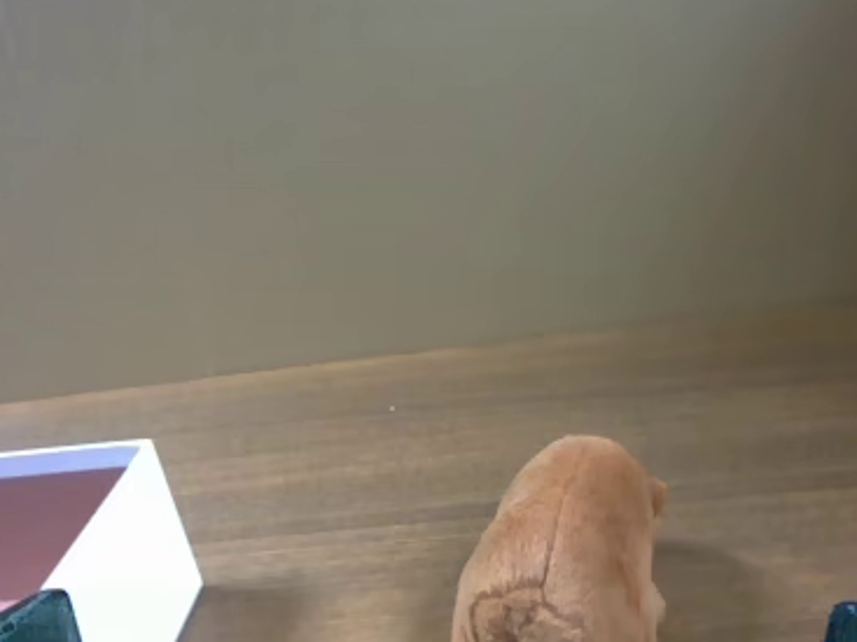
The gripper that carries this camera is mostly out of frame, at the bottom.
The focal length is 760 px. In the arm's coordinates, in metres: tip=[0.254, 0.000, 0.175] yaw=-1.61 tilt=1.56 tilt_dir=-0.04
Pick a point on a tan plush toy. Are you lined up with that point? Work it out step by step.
Tan plush toy: at (559, 608)
Spot straight below the gripper: below the image
Error right in the image ≈ 0.019 m
Error up in the image ≈ 0.139 m
Image right, in the arm's axes = (cos(yaw), sin(yaw)) = (cos(-1.61), sin(-1.61)) = (-0.039, -0.999)
Image up, in the arm's axes = (-sin(yaw), cos(yaw)) = (0.999, -0.039)
Move = error right × image right + error up × image up = 0.019 × (-0.039, -0.999) + 0.139 × (0.999, -0.039) = (0.138, -0.024) m
Target = tip + move = (0.254, 0.000) + (0.138, -0.024) = (0.392, -0.024) m
Distance to move = √(0.138² + (-0.024)²) = 0.140 m
Lined up (within 0.02 m)? 0.140 ≥ 0.02, so no
